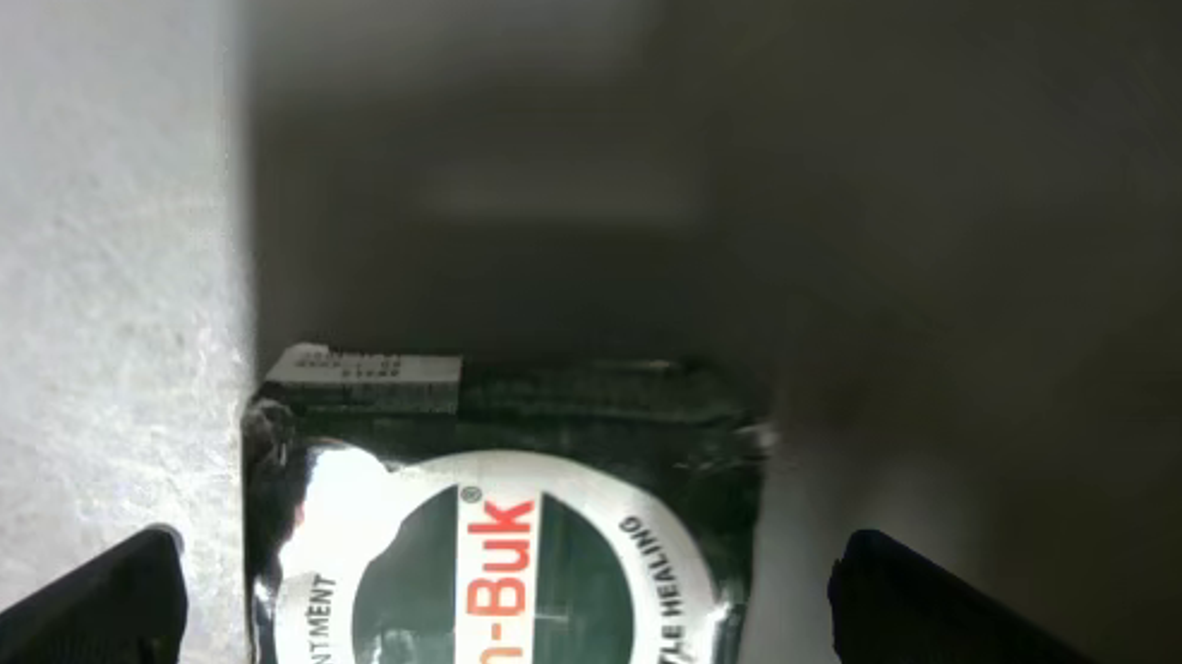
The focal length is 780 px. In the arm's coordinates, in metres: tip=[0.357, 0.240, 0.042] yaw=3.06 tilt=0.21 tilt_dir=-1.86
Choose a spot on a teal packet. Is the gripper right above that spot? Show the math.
Teal packet: pixel (504, 504)
Where the gripper would land: (494, 576)
Error right in the image: about 0.001 m
Error up in the image: about 0.011 m
Image right, in the arm's axes = (cos(yaw), sin(yaw)) = (cos(3.06), sin(3.06)) = (-0.997, 0.082)
Image up, in the arm's axes = (-sin(yaw), cos(yaw)) = (-0.082, -0.997)
Move = error right * image right + error up * image up = 0.001 * (-0.997, 0.082) + 0.011 * (-0.082, -0.997) = (-0.002, -0.011) m
New position = tip + move = (0.357, 0.240) + (-0.002, -0.011) = (0.355, 0.229) m
Distance to move = sqrt((-0.002)^2 + (-0.011)^2) = 0.011 m
Lined up (within 0.02 m)? 0.011 < 0.02, so yes
